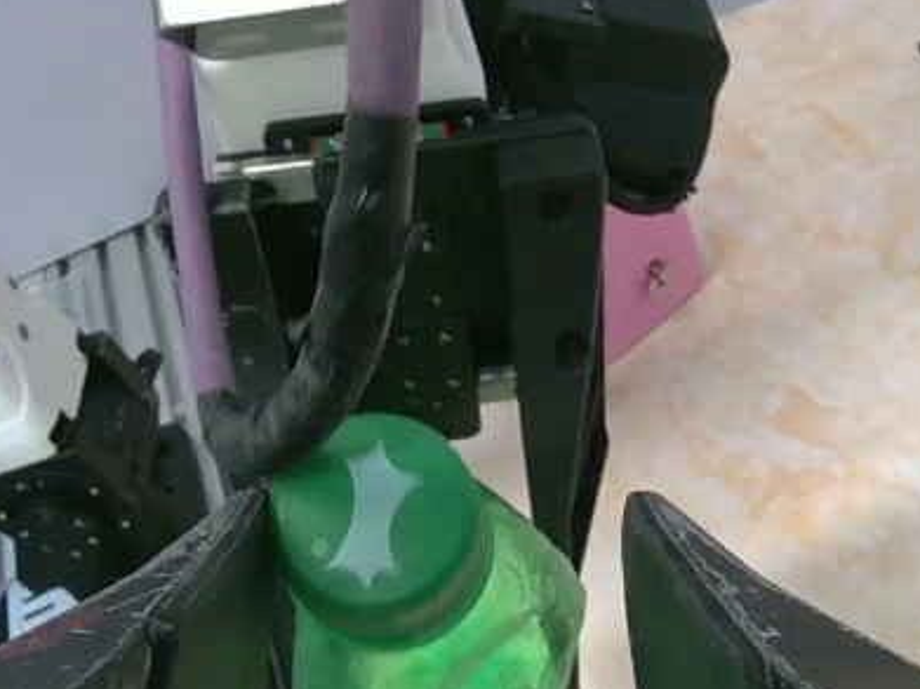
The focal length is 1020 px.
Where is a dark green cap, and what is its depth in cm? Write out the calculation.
Location: (380, 499)
Edges: (280, 549), (477, 506)
Apparent size = √((477 - 280)² + (549 - 506)²) = 202 px
True size ≈ 2.7 cm
Distance from the camera = focal length · true size / apparent size = 1020 · 2.7 / 202 = 13.6 cm
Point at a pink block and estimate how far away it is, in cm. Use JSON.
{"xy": [657, 269], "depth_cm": 52.8}
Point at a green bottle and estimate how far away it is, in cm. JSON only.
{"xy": [434, 586], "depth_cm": 13.4}
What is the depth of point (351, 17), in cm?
9.3
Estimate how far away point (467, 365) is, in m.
0.256
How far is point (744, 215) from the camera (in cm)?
58.8
